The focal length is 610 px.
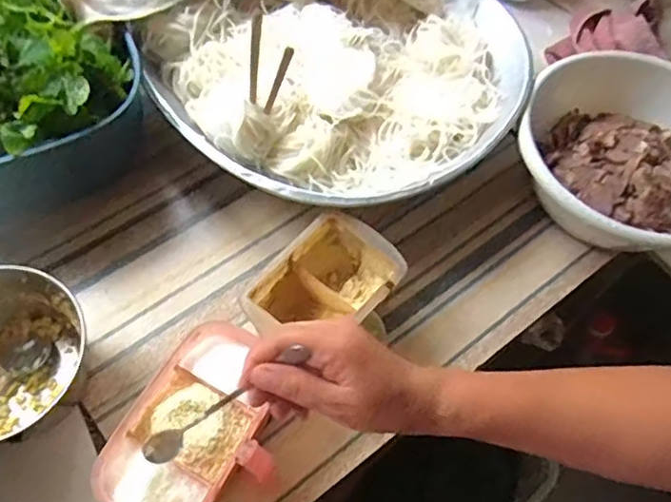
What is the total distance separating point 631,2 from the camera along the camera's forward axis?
0.830 m

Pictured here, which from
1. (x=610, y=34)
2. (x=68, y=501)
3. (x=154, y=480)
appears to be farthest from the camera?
(x=610, y=34)

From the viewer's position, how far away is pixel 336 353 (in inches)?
14.49

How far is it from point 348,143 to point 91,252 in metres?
0.305

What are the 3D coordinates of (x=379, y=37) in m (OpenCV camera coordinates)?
(0.052, -0.254, 0.743)

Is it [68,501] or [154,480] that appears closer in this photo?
[154,480]

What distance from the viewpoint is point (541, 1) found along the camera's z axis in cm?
88.4

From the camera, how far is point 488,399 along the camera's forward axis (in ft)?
1.272

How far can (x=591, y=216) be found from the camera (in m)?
0.599

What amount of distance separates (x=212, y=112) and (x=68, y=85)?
141 millimetres

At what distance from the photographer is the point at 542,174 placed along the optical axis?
62.9 cm

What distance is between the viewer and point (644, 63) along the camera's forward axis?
0.706 meters

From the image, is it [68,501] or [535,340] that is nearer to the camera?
[68,501]

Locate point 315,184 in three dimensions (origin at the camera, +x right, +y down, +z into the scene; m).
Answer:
(-0.021, -0.068, 0.641)

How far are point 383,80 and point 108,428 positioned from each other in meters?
0.465

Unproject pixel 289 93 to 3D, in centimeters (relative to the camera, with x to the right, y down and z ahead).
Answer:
(-4.9, -16.8, 66.5)

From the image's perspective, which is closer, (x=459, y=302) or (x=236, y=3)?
(x=459, y=302)

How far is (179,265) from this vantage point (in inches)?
25.49

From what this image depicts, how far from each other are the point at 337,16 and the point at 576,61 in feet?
0.922

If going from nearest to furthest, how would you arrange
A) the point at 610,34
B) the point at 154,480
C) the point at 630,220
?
the point at 154,480 < the point at 630,220 < the point at 610,34

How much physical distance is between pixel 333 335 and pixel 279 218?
0.982 ft

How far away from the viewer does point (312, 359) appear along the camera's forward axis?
0.372 m

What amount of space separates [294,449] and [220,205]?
0.290 metres
